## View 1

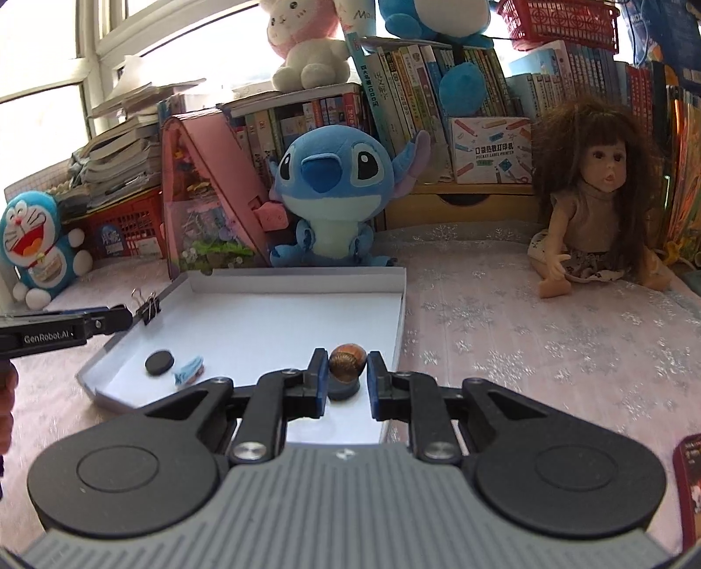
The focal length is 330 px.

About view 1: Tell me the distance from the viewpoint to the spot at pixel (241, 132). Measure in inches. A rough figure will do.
18 inches.
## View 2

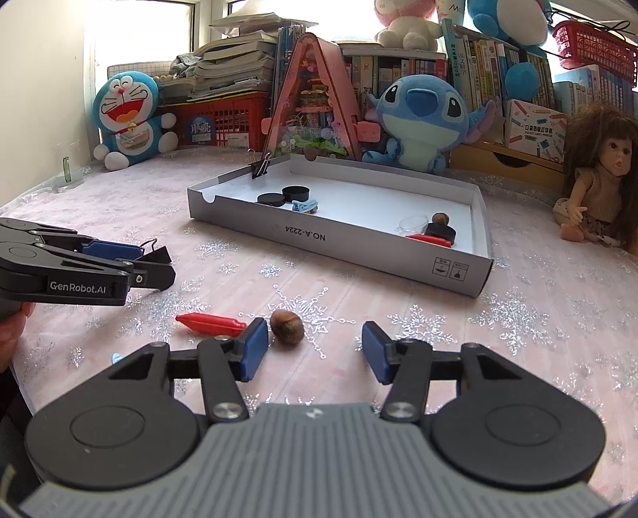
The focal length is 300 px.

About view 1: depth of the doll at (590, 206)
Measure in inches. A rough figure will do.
12 inches.
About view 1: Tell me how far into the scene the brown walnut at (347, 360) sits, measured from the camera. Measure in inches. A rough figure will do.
5 inches.
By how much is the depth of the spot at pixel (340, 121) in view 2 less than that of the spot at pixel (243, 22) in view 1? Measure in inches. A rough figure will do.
3 inches.
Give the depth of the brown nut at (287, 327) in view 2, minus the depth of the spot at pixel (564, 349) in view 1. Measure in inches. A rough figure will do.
-3 inches.
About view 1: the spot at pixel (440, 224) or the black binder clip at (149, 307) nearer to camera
The black binder clip at (149, 307).
